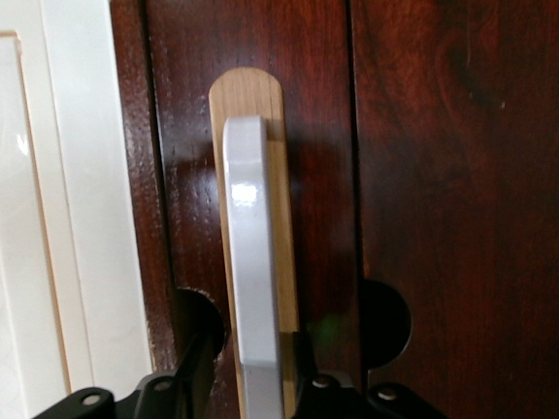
The depth of the spot at (387, 63) is 5.7 inches.
The range from the camera to the tan strip seen at (253, 102) is 5.8 inches.
The spot at (102, 297) is at a depth of 6.6 inches.
In this image, the depth of the spot at (239, 84) is roughly 5.8 inches.
The tan strip seen at (253, 102) and the spot at (102, 297) sit about 4.3 inches from each other.
